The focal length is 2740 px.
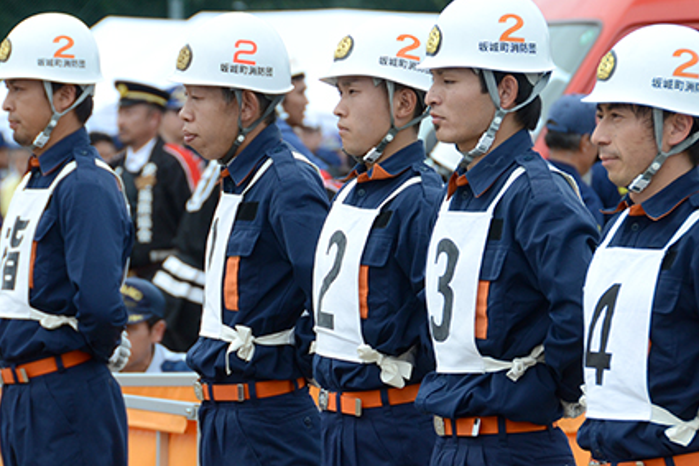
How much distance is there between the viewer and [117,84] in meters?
20.0

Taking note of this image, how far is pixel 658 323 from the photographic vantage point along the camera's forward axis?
293 inches

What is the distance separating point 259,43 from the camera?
34.6 feet

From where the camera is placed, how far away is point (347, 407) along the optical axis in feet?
30.1

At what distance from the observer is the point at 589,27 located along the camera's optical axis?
16427mm

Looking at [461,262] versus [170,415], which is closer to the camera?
[461,262]

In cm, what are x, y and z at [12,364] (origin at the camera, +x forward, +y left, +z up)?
(1073, 132, -51)

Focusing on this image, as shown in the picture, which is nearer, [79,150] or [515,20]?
[515,20]

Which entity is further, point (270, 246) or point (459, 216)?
point (270, 246)

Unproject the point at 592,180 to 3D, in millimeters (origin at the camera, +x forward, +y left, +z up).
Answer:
(16048, -1425, 308)

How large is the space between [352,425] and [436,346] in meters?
0.87

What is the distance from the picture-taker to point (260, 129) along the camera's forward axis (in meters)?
10.5

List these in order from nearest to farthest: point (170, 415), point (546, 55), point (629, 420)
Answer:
1. point (629, 420)
2. point (546, 55)
3. point (170, 415)

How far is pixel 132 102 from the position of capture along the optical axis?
64.8 feet

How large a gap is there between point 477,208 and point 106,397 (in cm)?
280

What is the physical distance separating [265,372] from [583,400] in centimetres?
209

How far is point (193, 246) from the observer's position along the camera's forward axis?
1750 centimetres

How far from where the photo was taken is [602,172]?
16.0 metres

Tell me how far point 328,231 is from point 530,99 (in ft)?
3.63

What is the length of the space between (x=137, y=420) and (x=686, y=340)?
425 centimetres

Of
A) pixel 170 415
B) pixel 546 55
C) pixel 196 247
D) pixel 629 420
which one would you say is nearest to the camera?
pixel 629 420

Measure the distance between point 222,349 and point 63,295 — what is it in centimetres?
104

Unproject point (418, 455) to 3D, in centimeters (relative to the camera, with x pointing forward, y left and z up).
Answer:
(905, -23, -73)
